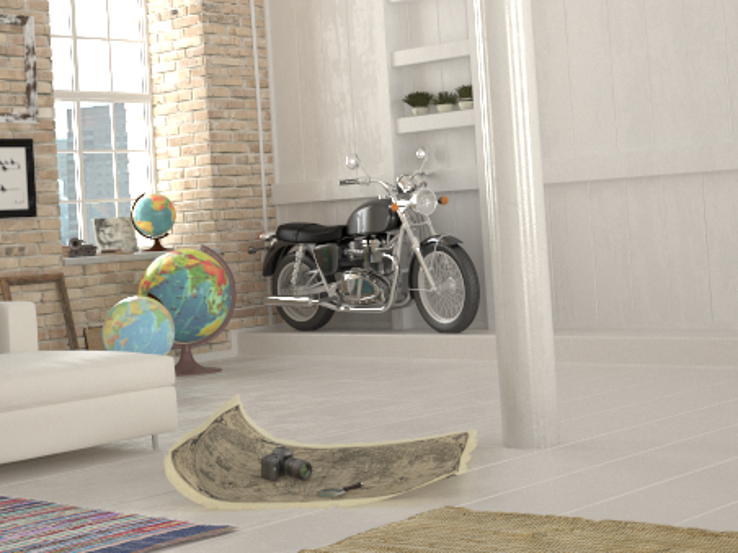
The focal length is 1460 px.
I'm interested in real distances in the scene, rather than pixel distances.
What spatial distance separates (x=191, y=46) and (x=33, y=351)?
15.4 feet

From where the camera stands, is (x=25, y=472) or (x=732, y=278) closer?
(x=25, y=472)

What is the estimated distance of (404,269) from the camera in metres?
10.7

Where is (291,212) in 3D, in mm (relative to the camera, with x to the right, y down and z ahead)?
(-620, -510, 11558)

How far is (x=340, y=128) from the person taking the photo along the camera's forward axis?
11142mm

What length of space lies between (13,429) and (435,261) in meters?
5.07

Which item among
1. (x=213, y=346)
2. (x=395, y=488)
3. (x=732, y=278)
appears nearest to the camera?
(x=395, y=488)

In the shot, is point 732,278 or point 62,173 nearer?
point 732,278

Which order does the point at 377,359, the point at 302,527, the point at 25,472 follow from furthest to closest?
1. the point at 377,359
2. the point at 25,472
3. the point at 302,527

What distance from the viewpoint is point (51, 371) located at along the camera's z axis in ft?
20.3

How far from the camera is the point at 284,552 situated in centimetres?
441

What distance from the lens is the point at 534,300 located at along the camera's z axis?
6047mm

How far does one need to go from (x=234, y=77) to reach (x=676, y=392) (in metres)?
5.03

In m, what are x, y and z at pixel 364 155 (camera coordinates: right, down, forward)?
(-0.03, -0.92, 11.00)

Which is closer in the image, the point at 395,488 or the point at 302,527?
the point at 302,527

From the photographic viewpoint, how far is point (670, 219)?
9.32 metres

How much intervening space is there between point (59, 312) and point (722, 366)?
4448 mm

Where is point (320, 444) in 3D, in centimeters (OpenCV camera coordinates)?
(-21, 73, 645)

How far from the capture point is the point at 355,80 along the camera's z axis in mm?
11008

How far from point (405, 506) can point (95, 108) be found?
22.5 feet

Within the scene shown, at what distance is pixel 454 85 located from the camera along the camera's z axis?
34.1ft

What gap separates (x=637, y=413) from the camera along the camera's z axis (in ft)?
22.7

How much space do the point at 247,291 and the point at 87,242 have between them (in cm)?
130
